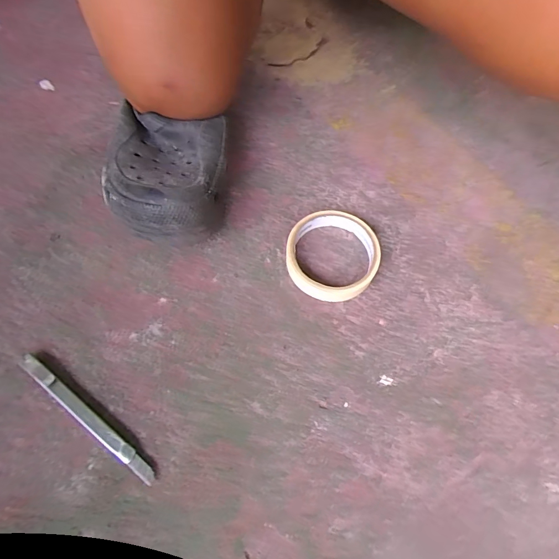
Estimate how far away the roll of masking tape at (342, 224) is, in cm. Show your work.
Opposite edges: (285, 256), (381, 256)
True size: about 9.2 cm
Size in pixels = 381 - 285 = 96 px
Focal length: about 380 px
Distance = focal length * true size / size in pixels = 380 * 9.2 / 96 = 36.4 cm
